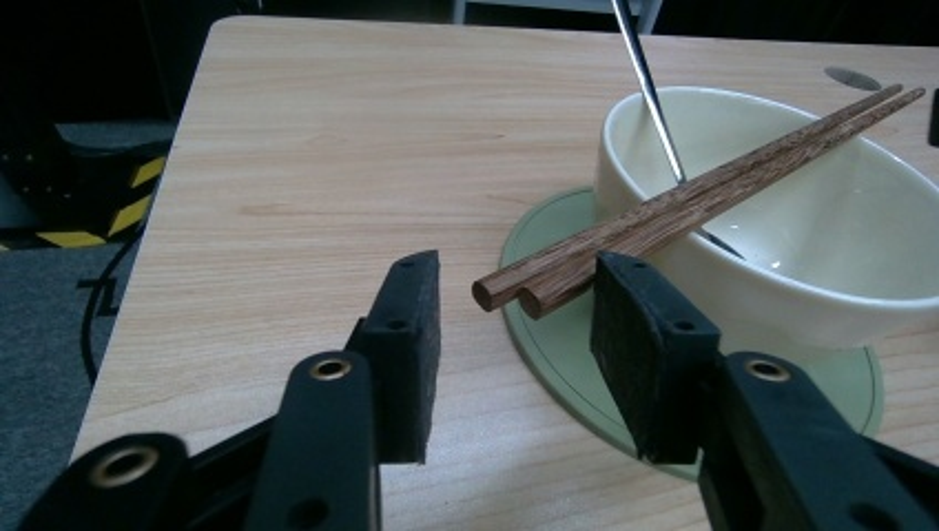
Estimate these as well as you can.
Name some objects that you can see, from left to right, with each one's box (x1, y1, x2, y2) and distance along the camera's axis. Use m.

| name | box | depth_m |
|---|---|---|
| green round placemat | [501, 188, 884, 478] | 0.181 |
| white ceramic bowl | [596, 86, 939, 356] | 0.190 |
| metal spoon | [611, 0, 744, 259] | 0.189 |

